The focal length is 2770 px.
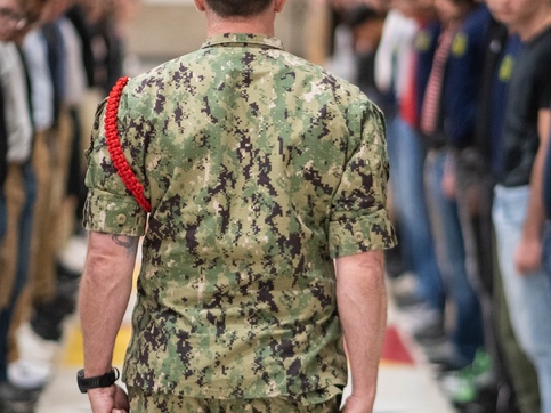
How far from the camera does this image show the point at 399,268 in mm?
18410

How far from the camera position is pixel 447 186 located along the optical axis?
12.8 metres

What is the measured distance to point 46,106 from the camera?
13.3 metres

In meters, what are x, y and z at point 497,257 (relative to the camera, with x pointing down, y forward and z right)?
(0.19, 10.57, 0.85)

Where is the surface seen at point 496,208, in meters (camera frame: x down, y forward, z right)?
(0.01, 10.12, 0.81)

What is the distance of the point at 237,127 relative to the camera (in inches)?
196

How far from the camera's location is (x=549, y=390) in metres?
9.43

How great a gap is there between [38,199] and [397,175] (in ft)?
12.8

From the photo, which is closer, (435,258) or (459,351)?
(459,351)

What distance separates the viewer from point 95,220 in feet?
16.6

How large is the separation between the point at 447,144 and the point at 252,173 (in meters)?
7.85

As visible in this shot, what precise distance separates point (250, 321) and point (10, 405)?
22.2 ft

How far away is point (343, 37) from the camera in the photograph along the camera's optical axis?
23281mm

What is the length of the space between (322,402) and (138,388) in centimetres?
35

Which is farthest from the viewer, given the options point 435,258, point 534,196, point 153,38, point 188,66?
point 153,38

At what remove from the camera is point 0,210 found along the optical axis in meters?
10.0

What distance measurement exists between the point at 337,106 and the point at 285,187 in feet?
0.57

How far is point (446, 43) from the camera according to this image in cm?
1310

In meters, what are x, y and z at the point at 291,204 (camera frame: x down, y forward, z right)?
(0.00, 5.02, 0.03)

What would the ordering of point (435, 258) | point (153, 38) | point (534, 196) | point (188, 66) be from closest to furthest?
point (188, 66), point (534, 196), point (435, 258), point (153, 38)

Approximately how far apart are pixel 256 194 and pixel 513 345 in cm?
555

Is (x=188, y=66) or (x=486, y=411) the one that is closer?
(x=188, y=66)

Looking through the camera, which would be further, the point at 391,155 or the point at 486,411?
the point at 391,155
